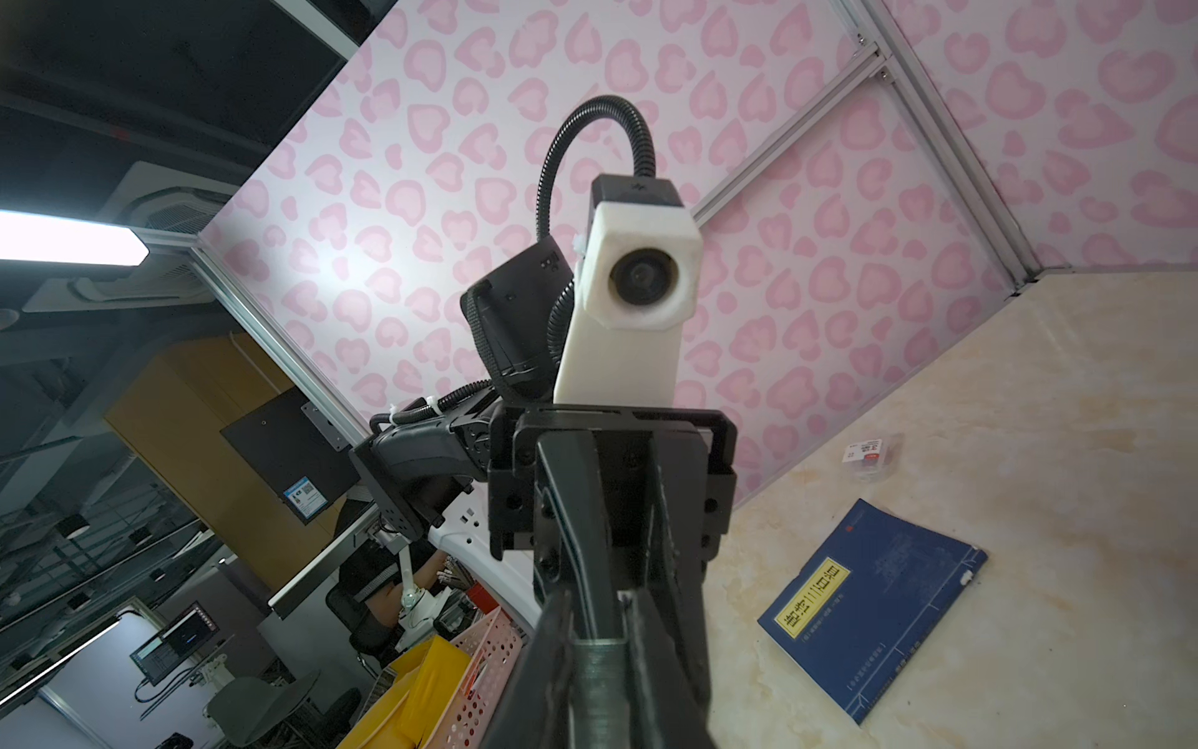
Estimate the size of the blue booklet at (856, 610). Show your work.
Real span ≈ 18.1 cm
Edge pixels: (808, 673), (921, 527)
Span in pixels = √((921 − 808)² + (673 − 527)²) = 185 px
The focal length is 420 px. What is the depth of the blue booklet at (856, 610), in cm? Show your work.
Depth = focal length × real span ÷ span in pixels = 420 × 18.1 ÷ 185 = 41.1 cm
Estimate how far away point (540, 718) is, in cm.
6.1
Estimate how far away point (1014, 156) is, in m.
0.579
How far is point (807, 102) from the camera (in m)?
0.628
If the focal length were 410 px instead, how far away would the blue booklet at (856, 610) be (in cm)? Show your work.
Depth = focal length × real span ÷ span in pixels = 410 × 18.1 ÷ 185 = 40.1 cm
